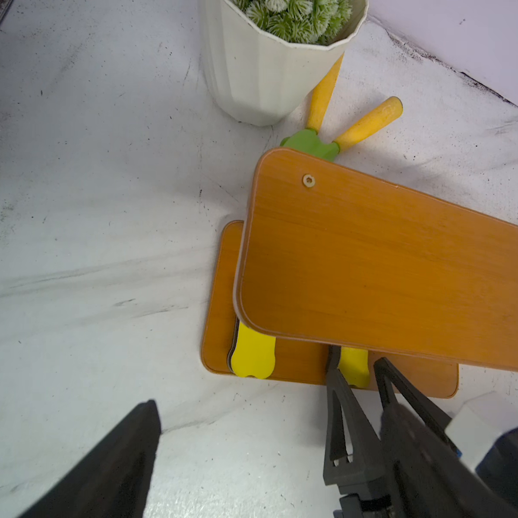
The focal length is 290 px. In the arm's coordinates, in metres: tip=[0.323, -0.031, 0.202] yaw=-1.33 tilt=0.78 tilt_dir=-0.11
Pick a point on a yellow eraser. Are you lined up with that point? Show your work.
Yellow eraser: pixel (251, 360)
Where the gripper would land if it went straight down: (210, 366)
Error right in the picture ≈ 0.031 m
Error up in the picture ≈ 0.005 m
Picture right, in the arm's axes = (cos(yaw), sin(yaw)) = (cos(-1.33), sin(-1.33)) = (0.238, -0.971)
Picture up, in the arm's axes = (-sin(yaw), cos(yaw)) = (0.971, 0.238)
Move = error right × picture right + error up × picture up = 0.031 × (0.238, -0.971) + 0.005 × (0.971, 0.238) = (0.012, -0.029) m
Target = tip + move = (0.323, -0.031) + (0.012, -0.029) = (0.335, -0.060) m
Length of the move = √(0.012² + (-0.029)²) = 0.031 m
Lined up (within 0.02 m)? 0.031 ≥ 0.02, so no
